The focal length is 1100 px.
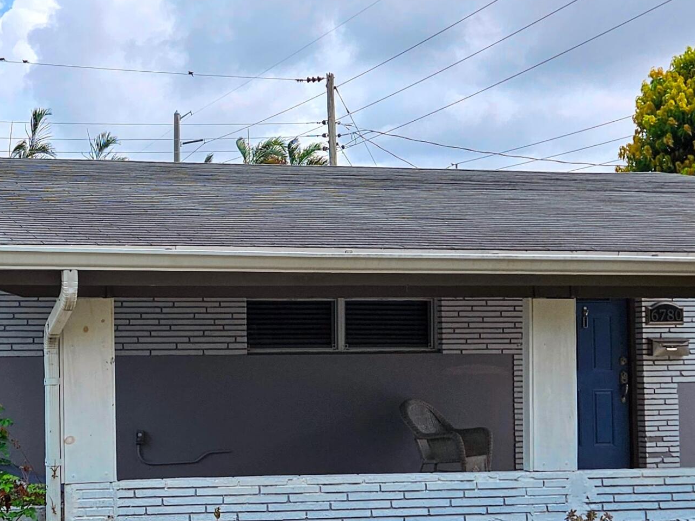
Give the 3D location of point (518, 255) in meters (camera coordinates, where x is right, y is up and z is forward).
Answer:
(0.95, 0.03, 6.37)

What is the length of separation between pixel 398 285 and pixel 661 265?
152cm

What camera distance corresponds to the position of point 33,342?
841 cm

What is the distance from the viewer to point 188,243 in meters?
5.78

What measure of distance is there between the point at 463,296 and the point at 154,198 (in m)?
2.39

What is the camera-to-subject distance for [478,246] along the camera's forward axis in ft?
21.1

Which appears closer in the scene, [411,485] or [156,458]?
[411,485]

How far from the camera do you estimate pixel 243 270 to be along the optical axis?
5.91 m

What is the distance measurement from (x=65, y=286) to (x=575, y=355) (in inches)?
138

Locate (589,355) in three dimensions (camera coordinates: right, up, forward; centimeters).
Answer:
(210, -84, 996)

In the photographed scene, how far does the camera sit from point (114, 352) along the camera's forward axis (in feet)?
22.4

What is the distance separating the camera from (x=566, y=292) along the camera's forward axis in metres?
7.02

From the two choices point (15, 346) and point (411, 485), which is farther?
point (15, 346)

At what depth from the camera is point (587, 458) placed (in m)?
9.98

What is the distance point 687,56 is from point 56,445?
60.7ft

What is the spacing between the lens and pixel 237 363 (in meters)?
8.90

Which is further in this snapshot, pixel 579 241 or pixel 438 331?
pixel 438 331

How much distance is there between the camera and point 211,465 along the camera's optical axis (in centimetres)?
882

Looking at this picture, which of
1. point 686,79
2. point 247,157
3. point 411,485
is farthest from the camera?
point 247,157

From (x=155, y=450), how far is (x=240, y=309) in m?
1.31

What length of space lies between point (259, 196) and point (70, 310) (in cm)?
309

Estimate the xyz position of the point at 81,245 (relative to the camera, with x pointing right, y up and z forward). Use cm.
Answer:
(-136, 8, 551)

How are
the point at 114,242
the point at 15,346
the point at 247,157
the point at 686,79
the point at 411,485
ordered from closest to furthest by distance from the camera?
1. the point at 114,242
2. the point at 411,485
3. the point at 15,346
4. the point at 686,79
5. the point at 247,157
